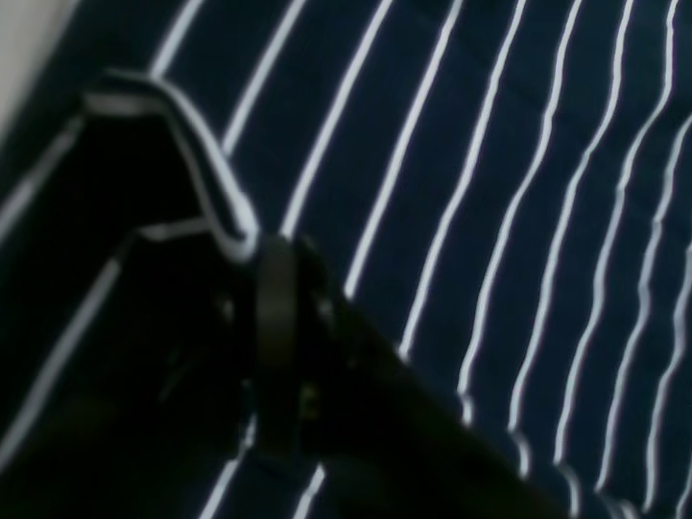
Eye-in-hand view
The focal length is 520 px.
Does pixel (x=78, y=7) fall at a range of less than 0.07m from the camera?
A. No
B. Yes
A.
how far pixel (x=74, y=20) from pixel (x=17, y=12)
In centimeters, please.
1.3cm
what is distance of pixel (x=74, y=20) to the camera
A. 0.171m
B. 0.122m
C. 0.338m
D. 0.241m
B.
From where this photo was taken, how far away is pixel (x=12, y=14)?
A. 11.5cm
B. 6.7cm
A.
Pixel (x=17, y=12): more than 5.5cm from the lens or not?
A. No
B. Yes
B.
